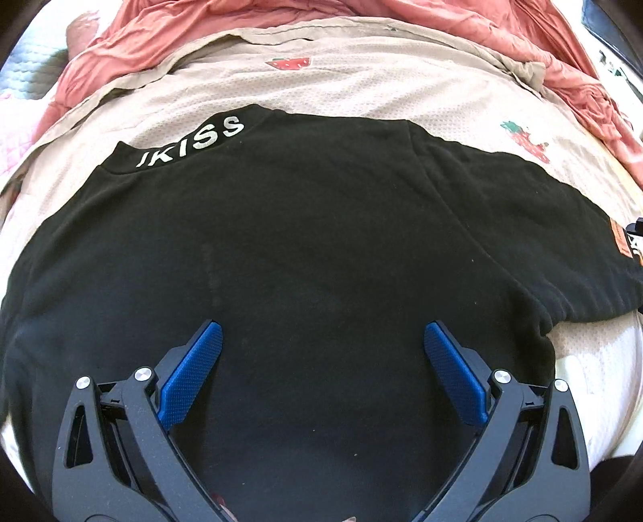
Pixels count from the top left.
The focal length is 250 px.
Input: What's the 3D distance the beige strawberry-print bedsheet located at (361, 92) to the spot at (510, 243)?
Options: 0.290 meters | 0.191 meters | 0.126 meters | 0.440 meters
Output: 0.191 meters
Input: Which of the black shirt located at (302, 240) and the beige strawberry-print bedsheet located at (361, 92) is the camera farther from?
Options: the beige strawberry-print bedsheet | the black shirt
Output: the beige strawberry-print bedsheet
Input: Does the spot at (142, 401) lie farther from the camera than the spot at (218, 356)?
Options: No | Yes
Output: No
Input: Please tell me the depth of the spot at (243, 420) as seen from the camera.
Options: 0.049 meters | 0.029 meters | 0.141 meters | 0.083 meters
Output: 0.083 meters
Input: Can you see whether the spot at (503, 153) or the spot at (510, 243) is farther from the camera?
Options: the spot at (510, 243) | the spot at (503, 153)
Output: the spot at (503, 153)
